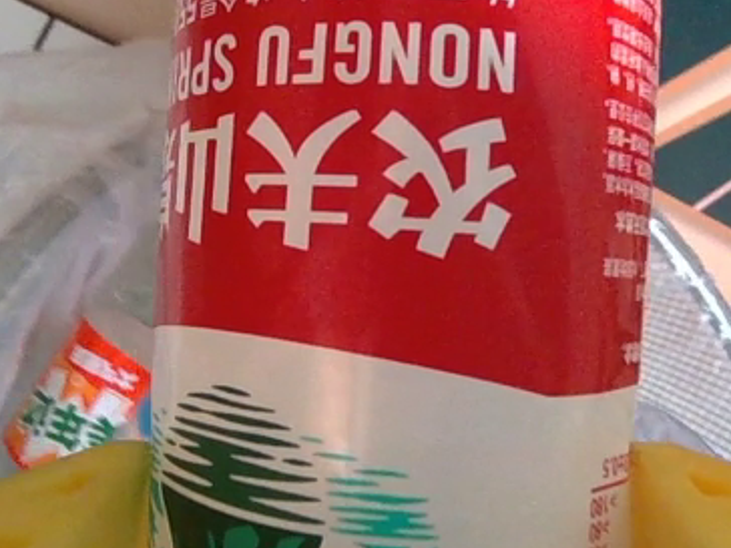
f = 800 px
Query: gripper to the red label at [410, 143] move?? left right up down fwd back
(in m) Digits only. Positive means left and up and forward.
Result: [-0.002, 0.044, -0.001]
